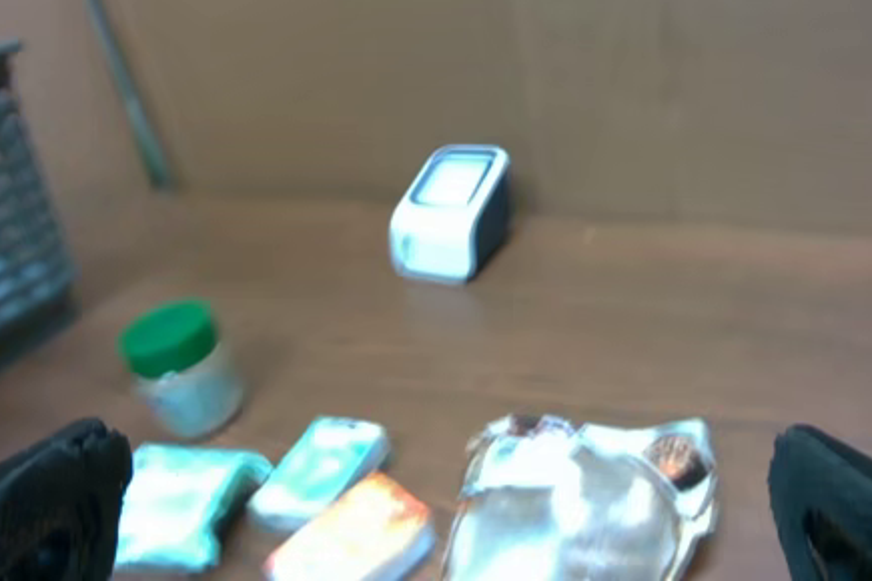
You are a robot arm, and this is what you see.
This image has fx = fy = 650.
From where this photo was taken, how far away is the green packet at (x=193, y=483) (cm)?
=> 38.9 cm
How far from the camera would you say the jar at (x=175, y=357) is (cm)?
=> 44.4 cm
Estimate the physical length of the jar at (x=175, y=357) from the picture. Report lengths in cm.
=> 9.9 cm
